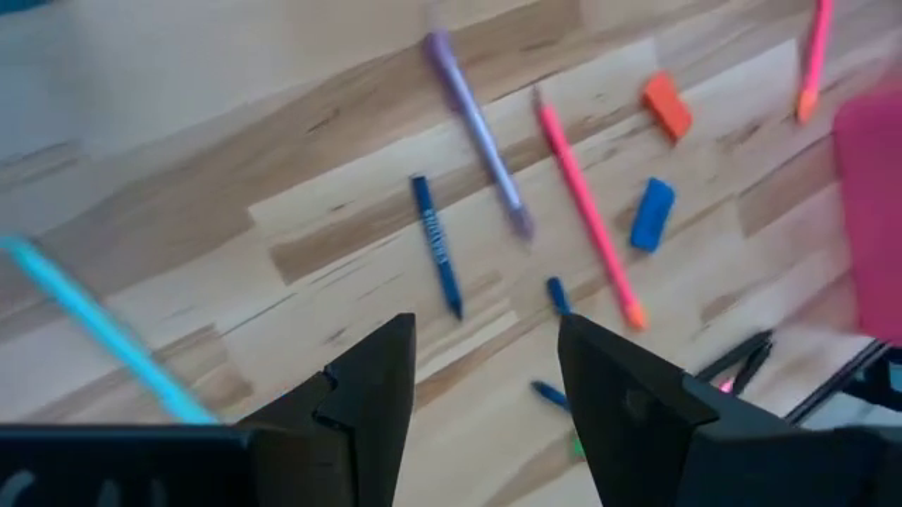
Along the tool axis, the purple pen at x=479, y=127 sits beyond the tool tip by 178 mm.
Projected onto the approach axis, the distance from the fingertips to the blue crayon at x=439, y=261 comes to 155 mm.
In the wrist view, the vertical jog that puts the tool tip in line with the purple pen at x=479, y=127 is 36 mm up.
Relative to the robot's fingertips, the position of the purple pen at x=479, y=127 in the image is higher.
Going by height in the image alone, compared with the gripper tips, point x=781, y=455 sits lower.
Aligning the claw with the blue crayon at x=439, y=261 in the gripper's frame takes 20 mm to the left and 38 mm down.
